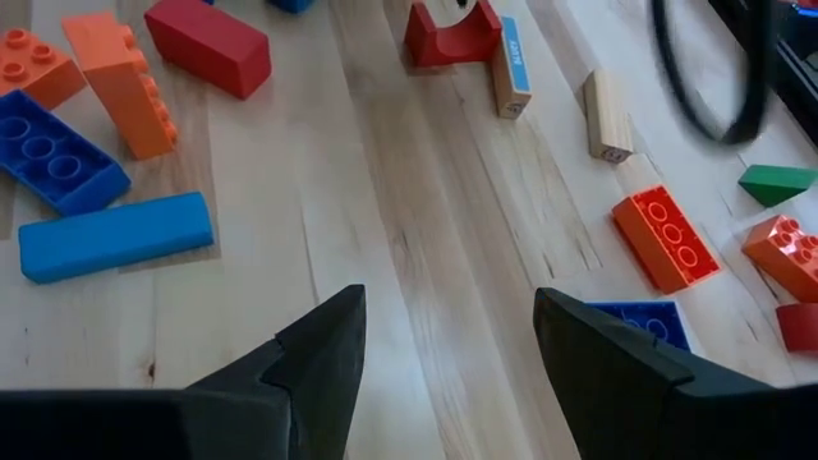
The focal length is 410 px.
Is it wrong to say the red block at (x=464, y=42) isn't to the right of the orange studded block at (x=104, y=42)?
Yes
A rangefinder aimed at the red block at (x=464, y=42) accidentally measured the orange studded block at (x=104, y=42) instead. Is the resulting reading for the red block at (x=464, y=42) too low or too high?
Too low
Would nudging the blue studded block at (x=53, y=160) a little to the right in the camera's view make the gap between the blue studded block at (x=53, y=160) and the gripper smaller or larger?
Smaller
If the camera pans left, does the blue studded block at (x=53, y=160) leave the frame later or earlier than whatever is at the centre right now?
Later
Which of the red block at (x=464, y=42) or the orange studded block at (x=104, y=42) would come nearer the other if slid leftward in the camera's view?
The red block
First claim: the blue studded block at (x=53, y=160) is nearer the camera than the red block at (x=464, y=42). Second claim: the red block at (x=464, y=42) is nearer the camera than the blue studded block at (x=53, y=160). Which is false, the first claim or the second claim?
The second claim
